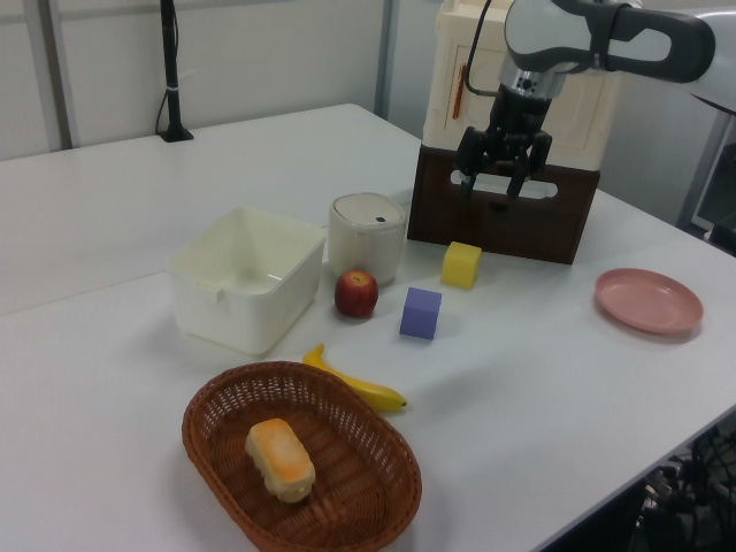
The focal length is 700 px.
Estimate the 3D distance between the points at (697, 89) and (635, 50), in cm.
7.0
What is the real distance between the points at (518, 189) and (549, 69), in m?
0.27
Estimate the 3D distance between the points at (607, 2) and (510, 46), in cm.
11.7
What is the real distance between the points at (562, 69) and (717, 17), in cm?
19.4
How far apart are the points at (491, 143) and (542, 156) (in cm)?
10.1
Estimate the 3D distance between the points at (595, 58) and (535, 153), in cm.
32.0
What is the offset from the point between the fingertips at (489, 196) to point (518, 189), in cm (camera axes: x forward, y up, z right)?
0.4, 1.1, 4.4
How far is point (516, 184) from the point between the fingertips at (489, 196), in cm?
4.7
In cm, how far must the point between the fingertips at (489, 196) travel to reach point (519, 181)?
5.0
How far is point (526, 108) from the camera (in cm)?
94.0
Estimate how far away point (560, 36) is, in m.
0.75
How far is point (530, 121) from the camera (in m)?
0.95
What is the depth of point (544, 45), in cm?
76.7
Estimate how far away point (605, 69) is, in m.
0.83
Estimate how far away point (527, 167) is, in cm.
103.4
